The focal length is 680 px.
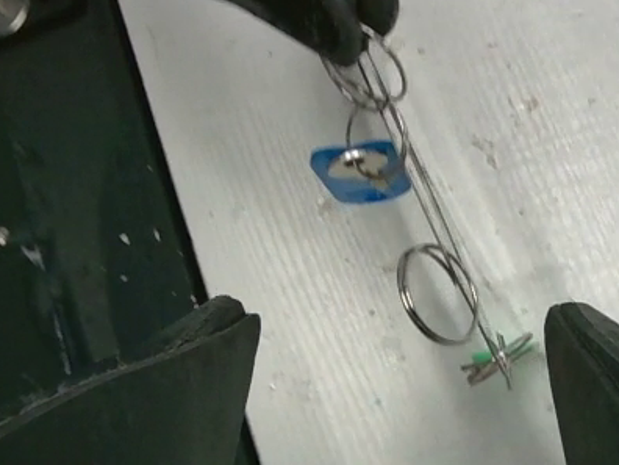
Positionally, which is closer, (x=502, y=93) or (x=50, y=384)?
(x=502, y=93)

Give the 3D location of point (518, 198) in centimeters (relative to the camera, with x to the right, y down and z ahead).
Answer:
(8.2, -1.3, 25.7)

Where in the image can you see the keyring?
[438,293]

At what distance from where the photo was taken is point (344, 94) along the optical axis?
286 millimetres

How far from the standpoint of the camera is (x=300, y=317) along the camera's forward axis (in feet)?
0.903

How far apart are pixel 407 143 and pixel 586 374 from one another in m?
0.178

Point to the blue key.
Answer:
[360, 171]

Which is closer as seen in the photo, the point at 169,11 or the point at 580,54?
the point at 580,54

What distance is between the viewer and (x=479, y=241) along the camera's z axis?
0.850 ft

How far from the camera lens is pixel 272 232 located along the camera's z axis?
0.936 feet

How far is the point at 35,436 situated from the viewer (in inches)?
3.15

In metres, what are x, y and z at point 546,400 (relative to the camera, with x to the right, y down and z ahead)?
(0.088, 0.062, 0.242)

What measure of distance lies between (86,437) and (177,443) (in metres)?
0.022

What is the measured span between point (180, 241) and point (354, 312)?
82 mm

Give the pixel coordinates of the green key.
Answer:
(485,362)

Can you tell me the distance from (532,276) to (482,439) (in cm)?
6.4

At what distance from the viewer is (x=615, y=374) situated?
0.094 metres

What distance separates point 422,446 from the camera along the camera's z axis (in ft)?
0.828

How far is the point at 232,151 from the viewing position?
0.975 ft

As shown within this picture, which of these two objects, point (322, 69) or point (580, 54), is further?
point (322, 69)
